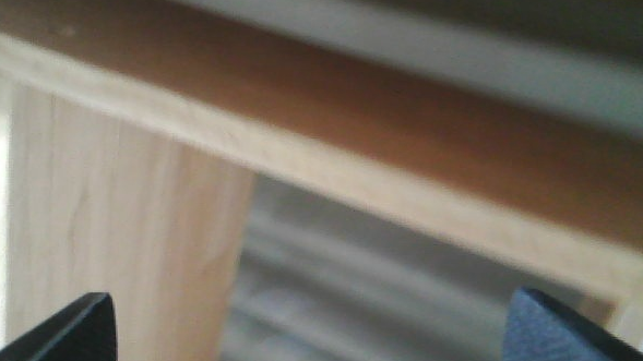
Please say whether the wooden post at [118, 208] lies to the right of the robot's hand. No
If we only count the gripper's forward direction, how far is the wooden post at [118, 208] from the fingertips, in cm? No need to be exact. 20 centimetres forward.
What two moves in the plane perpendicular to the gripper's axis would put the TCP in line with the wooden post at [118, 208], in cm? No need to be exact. 11 centimetres left; 6 centimetres down.
